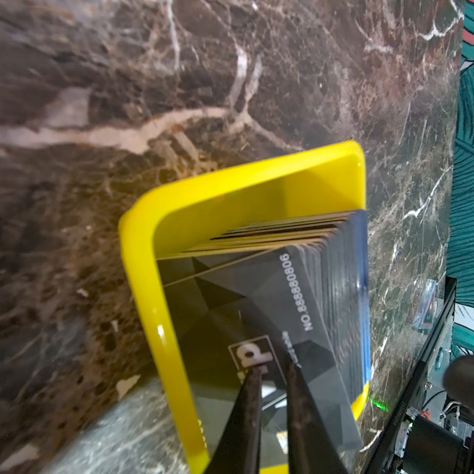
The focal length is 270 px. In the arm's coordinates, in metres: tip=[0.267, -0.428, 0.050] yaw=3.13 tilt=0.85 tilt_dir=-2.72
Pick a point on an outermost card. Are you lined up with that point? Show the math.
Outermost card: at (248, 312)
Going straight down, the gripper lands at: (268, 382)
Gap right in the picture ≈ -0.005 m
Gap up in the picture ≈ 0.025 m
Picture right, in the arm's axes = (cos(yaw), sin(yaw)) = (cos(3.13), sin(3.13)) = (-1.000, 0.012)
Picture up, in the arm's axes = (-sin(yaw), cos(yaw)) = (-0.012, -1.000)
Move = gap right × picture right + gap up × picture up = -0.005 × (-1.000, 0.012) + 0.025 × (-0.012, -1.000) = (0.005, -0.025) m
New position = tip + move = (0.267, -0.428) + (0.005, -0.025) = (0.272, -0.453) m
Length of the move = √(0.005² + (-0.025)²) = 0.025 m
Lined up (within 0.02 m)? 0.025 ≥ 0.02, so no
